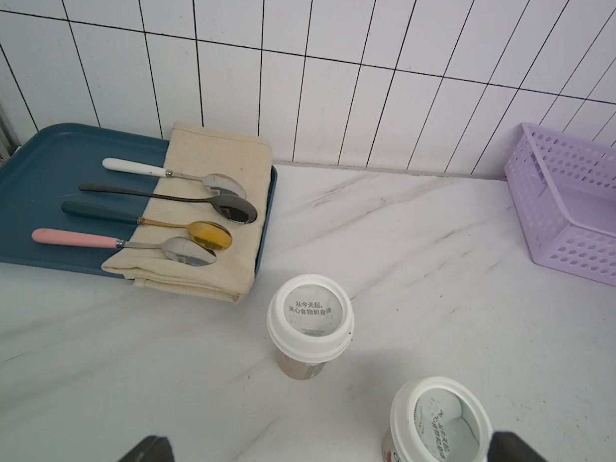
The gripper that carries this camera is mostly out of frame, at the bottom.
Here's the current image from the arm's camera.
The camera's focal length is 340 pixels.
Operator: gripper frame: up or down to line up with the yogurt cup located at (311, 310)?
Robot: Down.
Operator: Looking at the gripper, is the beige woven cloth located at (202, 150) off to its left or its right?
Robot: Left.
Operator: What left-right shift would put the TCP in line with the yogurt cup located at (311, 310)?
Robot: Left by 0.5 centimeters.
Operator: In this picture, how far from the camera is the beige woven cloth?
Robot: 44.8 centimeters.
